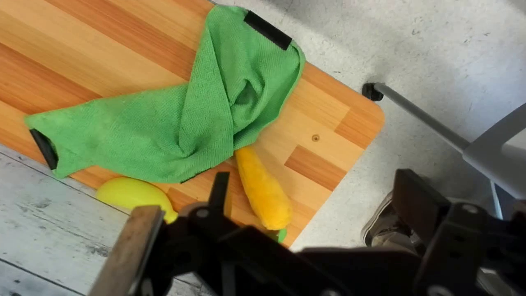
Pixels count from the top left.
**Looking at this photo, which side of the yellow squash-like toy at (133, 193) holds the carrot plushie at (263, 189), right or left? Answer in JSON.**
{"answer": "right"}

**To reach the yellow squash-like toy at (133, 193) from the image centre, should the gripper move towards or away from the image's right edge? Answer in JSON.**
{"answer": "away from"}

